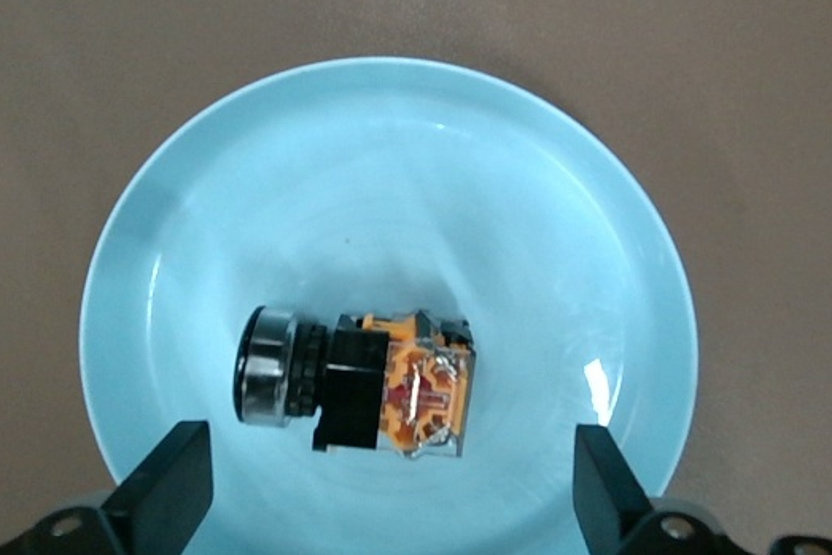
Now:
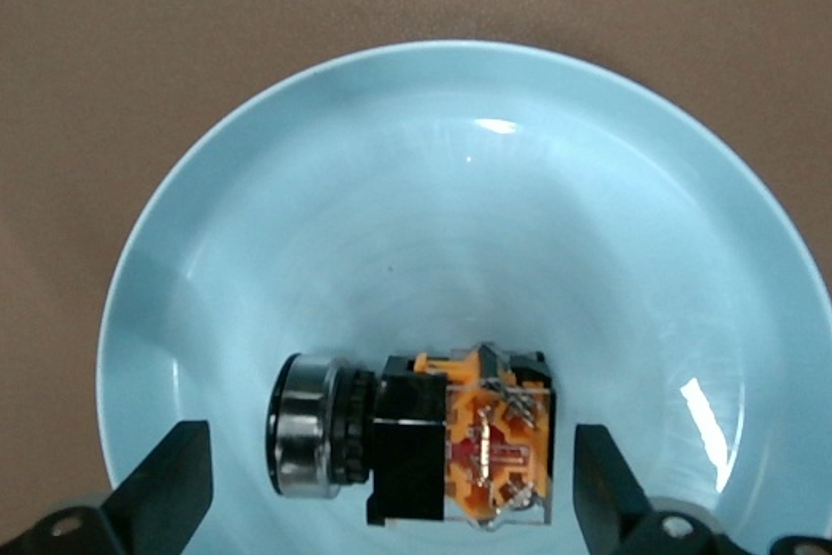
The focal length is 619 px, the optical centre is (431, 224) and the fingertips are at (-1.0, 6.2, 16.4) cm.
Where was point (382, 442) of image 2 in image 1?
[332, 386]
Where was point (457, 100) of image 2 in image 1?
[419, 107]
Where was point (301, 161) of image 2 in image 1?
[281, 142]
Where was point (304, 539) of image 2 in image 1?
[256, 463]
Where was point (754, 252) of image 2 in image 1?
[642, 257]
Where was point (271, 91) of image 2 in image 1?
[266, 81]
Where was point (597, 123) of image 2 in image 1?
[531, 139]
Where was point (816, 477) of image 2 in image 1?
[667, 436]
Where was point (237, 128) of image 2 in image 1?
[232, 107]
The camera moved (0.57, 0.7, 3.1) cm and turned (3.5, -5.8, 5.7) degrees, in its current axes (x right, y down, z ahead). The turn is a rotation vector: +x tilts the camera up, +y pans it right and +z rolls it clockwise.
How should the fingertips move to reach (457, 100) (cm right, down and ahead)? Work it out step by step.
Match in image 1: (419, 107)
Lens distortion: small
Corrected for the turn = (419, 107) rotated by (-3.5, 5.8, -5.7) degrees = (472, 144)
Shift in y = 144 − 100 = 44 px
Pixels from centre = 144 − 224 = -80 px
Depth = (focal length × move down − pixels from centre × move ahead) ÷ shift = (619 × 0.7 − (-80) × 3.1) ÷ 44 = (433.3 − (-248)) ÷ 44 = 681.3 ÷ 44 = 15.5 cm
Right of the camera = (x − centre x) × depth ÷ focal length = (457 − 431) × 15.5 ÷ 619 = 0.7 cm
Down from the camera = (y − centre y) × depth ÷ focal length = (100 − 224) × 15.5 ÷ 619 = -3.1 cm
Offset = (right, down, depth) − fingertips = (0.7, -3.1, 15.5) − (-1.0, 6.2, 16.4) = (1.7, -9.3, -0.9) cm
Is that point where the fingertips would close? no
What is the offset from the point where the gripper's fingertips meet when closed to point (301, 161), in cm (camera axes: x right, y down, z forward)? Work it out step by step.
Match in image 1: (281, 142)
Lens distortion: small
Corrected for the turn = (281, 142) rotated by (-3.5, 5.8, -5.7) degrees = (341, 193)
Shift in x = 341 − 301 = 40 px
Pixels from centre = 341 − 431 = -90 px
Depth = (focal length × move right − pixels from centre × move ahead) ÷ shift = (619 × 0.57 − (-90) × 3.1) ÷ 40 = (352.83 − (-279)) ÷ 40 = 631.83 ÷ 40 = 15.8 cm
Right of the camera = (x − centre x) × depth ÷ focal length = (301 − 431) × 15.8 ÷ 619 = -3.3 cm
Down from the camera = (y − centre y) × depth ÷ focal length = (161 − 224) × 15.8 ÷ 619 = -1.6 cm
Offset = (right, down, depth) − fingertips = (-3.3, -1.6, 15.8) − (-1.0, 6.2, 16.4) = (-2.3, -7.8, -0.6) cm
Is that point where the fingertips would close? no
